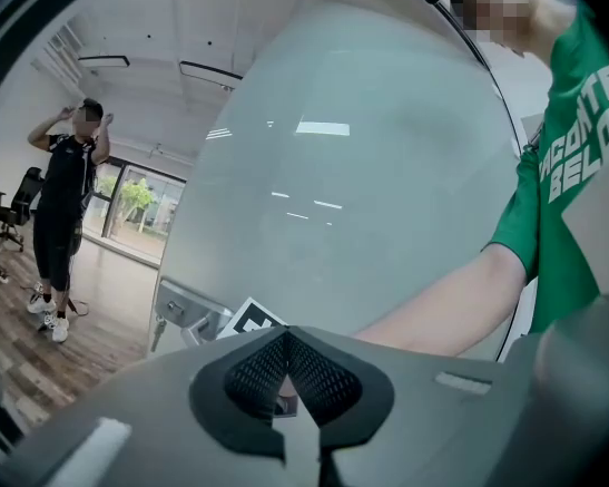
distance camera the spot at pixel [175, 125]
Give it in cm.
about 227.6 cm

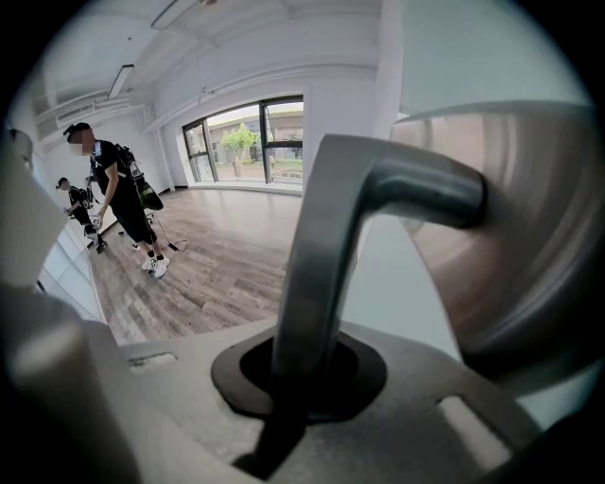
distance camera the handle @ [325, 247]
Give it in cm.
about 5.5 cm

